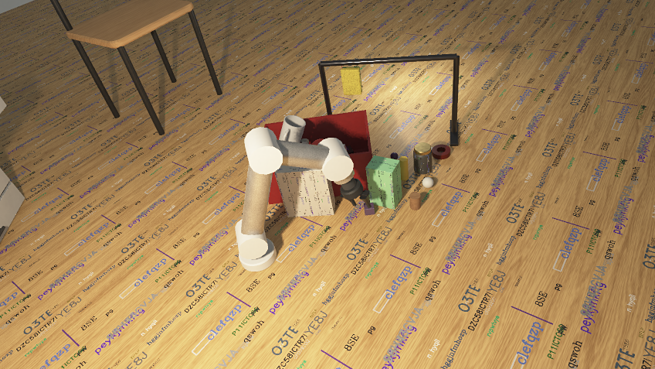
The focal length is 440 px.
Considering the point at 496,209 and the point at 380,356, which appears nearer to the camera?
the point at 380,356

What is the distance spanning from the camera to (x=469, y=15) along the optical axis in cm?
250.1

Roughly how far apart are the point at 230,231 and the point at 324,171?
0.472 m

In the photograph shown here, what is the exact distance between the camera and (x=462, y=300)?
1.166 metres

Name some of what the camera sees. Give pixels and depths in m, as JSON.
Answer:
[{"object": "cylinder", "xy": [404, 168], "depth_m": 1.512}, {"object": "sponge", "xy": [351, 80], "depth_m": 1.623}]

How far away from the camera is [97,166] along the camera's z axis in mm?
1930

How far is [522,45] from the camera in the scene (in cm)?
214.8

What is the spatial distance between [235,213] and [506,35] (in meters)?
1.654

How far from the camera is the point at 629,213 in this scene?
1294 mm

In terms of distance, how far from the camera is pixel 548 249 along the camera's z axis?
4.082 ft

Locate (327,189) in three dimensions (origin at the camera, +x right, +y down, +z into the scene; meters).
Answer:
(-0.001, 0.017, 1.403)

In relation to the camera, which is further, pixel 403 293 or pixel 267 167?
pixel 403 293

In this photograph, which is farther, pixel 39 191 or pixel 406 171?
pixel 39 191

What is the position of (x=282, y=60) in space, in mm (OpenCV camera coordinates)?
(-251, -685, 2447)

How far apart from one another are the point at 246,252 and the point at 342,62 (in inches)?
29.99

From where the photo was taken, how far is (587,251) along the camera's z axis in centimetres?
121.9

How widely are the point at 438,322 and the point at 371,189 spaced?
479 millimetres

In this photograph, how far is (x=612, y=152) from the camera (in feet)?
4.914
